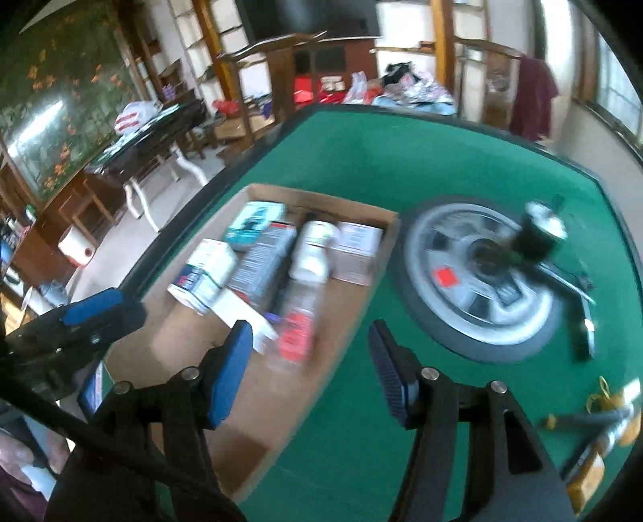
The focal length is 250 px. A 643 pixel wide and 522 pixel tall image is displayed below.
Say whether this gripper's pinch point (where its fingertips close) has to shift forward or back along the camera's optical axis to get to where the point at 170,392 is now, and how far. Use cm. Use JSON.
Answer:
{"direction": "back", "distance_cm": 6.6}

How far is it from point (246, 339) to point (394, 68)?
1.94m

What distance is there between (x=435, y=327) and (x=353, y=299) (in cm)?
8.1

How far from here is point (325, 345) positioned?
201 millimetres

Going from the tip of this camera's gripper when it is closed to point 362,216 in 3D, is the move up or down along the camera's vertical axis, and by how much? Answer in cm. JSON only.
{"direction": "up", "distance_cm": 8.6}

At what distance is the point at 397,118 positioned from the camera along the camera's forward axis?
0.46m

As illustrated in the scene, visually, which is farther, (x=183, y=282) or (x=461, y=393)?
(x=183, y=282)

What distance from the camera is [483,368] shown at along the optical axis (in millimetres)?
159

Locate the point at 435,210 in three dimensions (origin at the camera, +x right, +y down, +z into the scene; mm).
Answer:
(157, -67, 273)

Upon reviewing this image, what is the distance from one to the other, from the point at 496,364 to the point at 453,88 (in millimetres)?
2029

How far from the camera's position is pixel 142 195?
1.43 metres

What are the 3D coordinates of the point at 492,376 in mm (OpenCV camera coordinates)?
(157, 96, 152)

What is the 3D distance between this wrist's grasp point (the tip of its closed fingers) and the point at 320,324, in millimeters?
87

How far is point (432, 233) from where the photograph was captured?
253 mm

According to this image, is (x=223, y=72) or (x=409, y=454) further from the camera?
(x=223, y=72)

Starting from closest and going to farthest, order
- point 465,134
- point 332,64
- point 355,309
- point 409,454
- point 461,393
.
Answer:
point 461,393, point 409,454, point 355,309, point 465,134, point 332,64

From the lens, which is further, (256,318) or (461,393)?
(256,318)

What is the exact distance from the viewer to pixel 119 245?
65.52 inches

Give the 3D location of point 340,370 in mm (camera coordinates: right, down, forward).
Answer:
(26, 87, 189)

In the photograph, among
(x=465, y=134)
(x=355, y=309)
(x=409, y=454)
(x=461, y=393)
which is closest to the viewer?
(x=461, y=393)

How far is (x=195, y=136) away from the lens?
2.19 meters

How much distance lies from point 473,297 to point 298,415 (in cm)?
19.0

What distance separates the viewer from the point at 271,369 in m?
0.20

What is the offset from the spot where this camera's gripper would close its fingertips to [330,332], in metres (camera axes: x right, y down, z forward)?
(0.018, 0.022, 0.079)

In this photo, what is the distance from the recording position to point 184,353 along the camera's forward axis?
0.711 feet

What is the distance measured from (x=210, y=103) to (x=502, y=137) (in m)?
2.89

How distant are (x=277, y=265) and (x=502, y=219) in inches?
11.32
